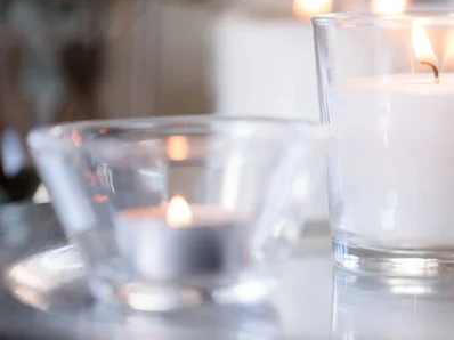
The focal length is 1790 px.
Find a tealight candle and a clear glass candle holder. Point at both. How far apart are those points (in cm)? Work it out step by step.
Tealight candle: pixel (183, 240), depth: about 49.4 cm
Clear glass candle holder: pixel (181, 203), depth: about 52.1 cm
Gap across the image: about 0.9 cm
Depth gap = 52.1 - 49.4 = 2.7 cm
Distance = sqrt(gap across the image^2 + depth gap^2) = sqrt(0.9^2 + 2.7^2) = 2.8 cm
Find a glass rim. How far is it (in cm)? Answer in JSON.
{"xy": [161, 123], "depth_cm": 55.5}
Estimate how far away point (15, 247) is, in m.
0.563
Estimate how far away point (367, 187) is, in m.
0.541
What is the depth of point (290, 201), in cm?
51.2
